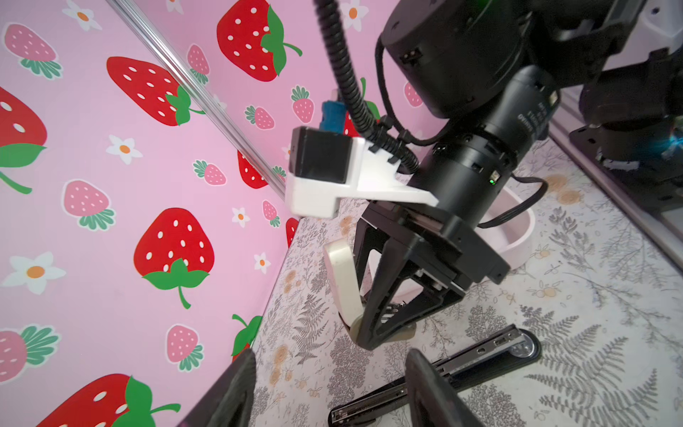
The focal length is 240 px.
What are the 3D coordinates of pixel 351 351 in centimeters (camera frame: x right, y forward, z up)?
(3.6, 42.5, -21.2)

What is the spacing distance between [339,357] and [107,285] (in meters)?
0.455

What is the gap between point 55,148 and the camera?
1.478ft

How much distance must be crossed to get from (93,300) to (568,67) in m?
0.681

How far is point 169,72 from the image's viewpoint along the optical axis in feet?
2.248

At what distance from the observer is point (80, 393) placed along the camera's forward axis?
1.261 ft

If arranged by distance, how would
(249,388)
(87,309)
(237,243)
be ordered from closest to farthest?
1. (249,388)
2. (87,309)
3. (237,243)

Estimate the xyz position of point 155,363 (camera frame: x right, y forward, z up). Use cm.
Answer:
(-34.8, 47.1, -25.8)

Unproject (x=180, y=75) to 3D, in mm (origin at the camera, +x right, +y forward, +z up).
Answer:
(-441, 697, 405)

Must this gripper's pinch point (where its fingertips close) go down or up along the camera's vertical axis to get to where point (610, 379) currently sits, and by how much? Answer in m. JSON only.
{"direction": "down", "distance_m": 0.092}

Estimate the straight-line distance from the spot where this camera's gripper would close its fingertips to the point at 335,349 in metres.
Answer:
0.393

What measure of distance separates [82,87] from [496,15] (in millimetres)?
755

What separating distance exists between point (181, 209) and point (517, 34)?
0.677 meters

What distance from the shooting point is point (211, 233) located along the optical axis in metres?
0.646

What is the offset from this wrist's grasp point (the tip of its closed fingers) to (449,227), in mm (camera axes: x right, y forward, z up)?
(66, 37, 49)

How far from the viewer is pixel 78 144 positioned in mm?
479

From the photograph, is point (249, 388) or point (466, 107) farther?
point (466, 107)

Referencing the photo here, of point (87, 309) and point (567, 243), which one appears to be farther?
point (87, 309)

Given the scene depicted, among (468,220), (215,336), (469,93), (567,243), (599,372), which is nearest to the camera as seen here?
(469,93)

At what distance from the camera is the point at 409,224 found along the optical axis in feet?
0.526

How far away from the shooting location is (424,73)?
0.439 feet

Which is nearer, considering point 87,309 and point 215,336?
point 87,309

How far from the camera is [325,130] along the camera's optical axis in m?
0.125

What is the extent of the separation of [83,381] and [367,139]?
1.887ft

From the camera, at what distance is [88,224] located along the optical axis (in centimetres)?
45.5

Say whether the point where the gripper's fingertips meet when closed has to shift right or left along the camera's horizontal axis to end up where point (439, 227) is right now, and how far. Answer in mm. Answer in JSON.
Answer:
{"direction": "right", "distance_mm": 62}

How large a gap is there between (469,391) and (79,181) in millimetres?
735
